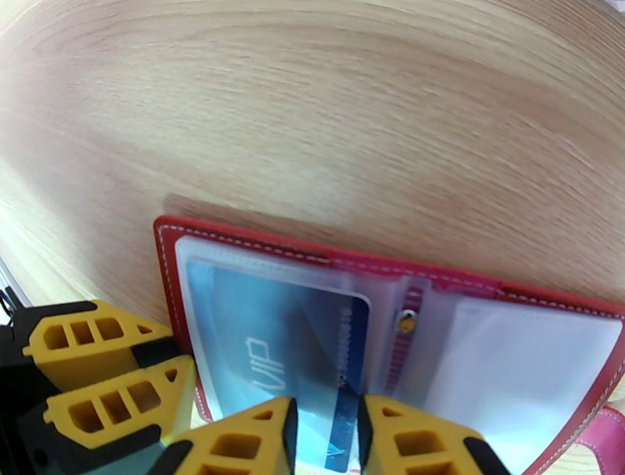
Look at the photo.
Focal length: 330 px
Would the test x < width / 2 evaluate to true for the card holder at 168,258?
yes
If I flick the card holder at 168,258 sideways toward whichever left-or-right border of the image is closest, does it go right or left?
left
